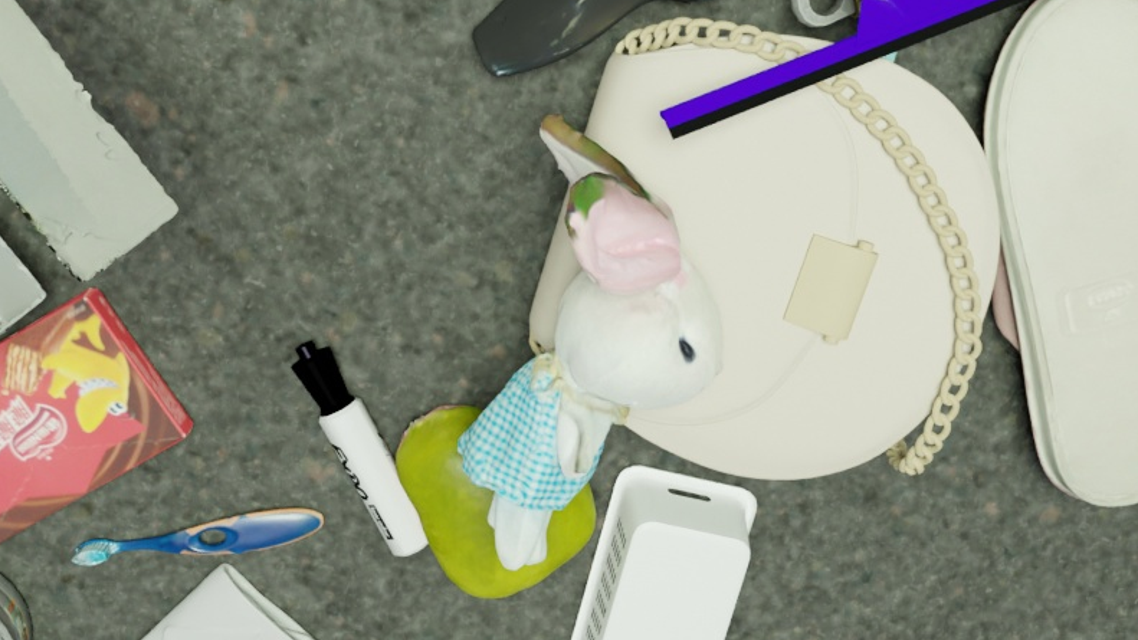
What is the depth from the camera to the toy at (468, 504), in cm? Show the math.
Edge pixels: (406, 429), (580, 552)
True size parallel to the image plane ≈ 11.3 cm
Apparent size = sqrt((580 - 406)^2 + (552 - 429)^2) = 213 px
Focal length ≈ 1320 px
Distance from the camera = focal length * true size / apparent size = 1320 * 11.3 / 213 = 70.0 cm
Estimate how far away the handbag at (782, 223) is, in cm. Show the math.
Edge pixels: (791, 35), (791, 481)
True size parallel to the image plane ≈ 22.1 cm
Apparent size = 481 - 35 = 446 px
Distance from the camera = focal length * true size / apparent size = 1320 * 22.1 / 446 = 65.4 cm
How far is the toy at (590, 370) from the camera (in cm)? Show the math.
Edge pixels: (619, 161), (513, 571)
True size parallel to the image plane ≈ 18.8 cm
Apparent size = sqrt((619 - 513)^2 + (571 - 161)^2) = 423 px
Distance from the camera = focal length * true size / apparent size = 1320 * 18.8 / 423 = 58.7 cm
